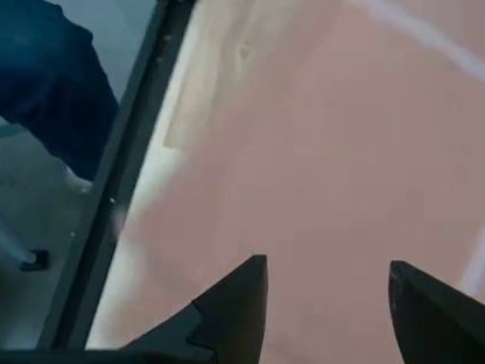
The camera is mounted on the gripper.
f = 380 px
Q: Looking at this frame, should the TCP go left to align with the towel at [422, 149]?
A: Nope.
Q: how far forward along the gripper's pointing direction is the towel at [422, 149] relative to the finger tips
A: 9.6 cm more.
